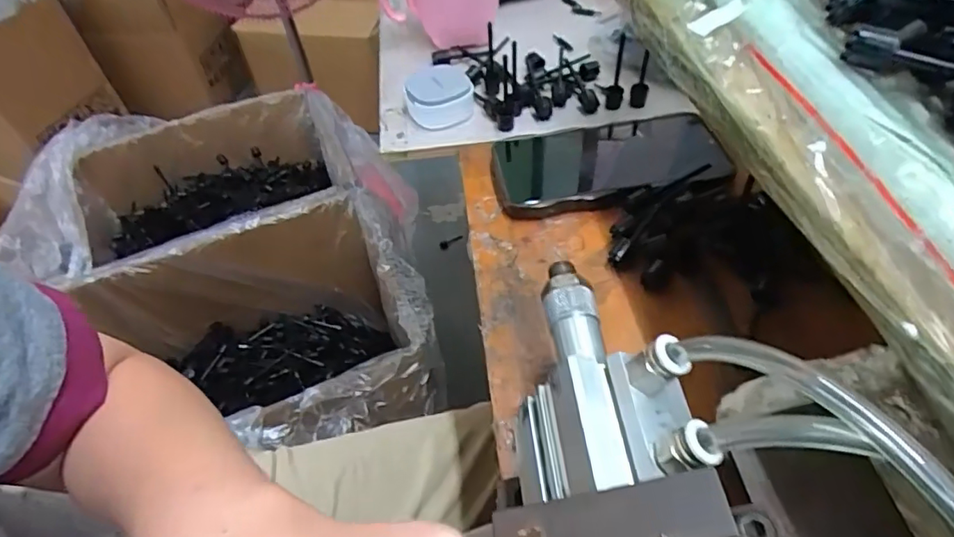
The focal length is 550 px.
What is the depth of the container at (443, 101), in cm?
47.3
